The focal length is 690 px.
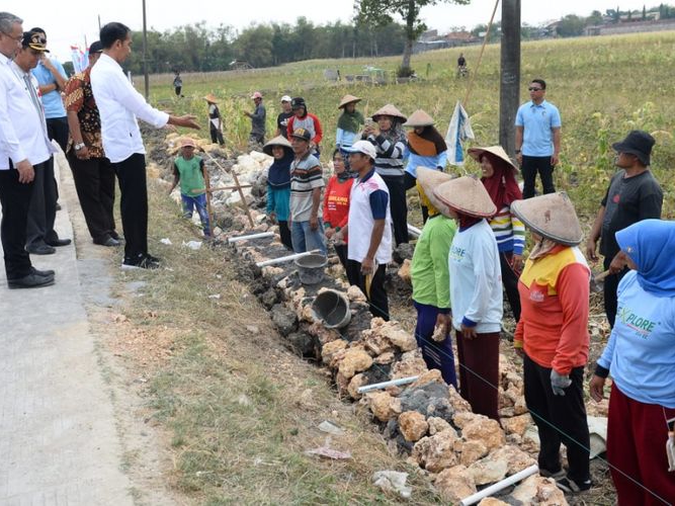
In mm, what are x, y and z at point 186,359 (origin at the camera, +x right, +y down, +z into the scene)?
(-959, 679, 4387)

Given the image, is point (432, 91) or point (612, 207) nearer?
point (612, 207)

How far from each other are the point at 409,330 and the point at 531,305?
9.45 ft

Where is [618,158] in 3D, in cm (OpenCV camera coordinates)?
(215, -72, 523)

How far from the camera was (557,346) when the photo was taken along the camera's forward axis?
380 cm

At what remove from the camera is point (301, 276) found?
258 inches

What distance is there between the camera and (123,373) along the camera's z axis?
4.14 metres

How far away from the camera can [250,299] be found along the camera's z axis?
6777 mm

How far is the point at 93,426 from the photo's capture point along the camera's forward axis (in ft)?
11.7

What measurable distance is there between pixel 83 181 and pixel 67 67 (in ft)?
133

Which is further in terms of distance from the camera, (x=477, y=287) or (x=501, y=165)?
(x=501, y=165)

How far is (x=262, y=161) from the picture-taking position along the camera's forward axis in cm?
1432

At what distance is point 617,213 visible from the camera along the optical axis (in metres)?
5.24

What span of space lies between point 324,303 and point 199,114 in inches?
746

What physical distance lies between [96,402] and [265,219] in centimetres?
630

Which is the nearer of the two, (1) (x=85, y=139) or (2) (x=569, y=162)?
(1) (x=85, y=139)

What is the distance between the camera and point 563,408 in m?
3.91

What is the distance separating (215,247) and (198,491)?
18.3ft

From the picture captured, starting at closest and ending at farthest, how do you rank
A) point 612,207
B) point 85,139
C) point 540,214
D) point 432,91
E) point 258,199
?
point 540,214
point 612,207
point 85,139
point 258,199
point 432,91

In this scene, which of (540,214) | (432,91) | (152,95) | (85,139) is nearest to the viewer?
(540,214)

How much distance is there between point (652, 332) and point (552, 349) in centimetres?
70

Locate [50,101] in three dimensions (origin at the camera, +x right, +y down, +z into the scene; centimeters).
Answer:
(-324, -171, 779)

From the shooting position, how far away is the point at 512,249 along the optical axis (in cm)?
578
